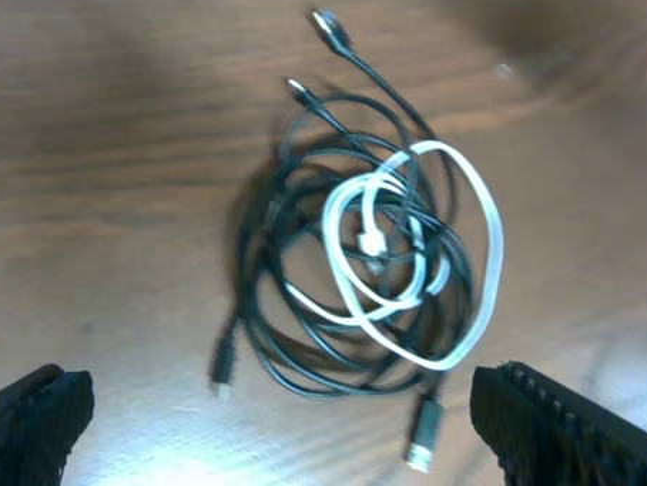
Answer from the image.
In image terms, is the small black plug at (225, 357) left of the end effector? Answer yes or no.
Yes.

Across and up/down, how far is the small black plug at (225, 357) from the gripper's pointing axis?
It's 3 cm to the left and 10 cm down in the gripper's frame.

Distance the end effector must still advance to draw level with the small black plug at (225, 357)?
13 cm ahead.

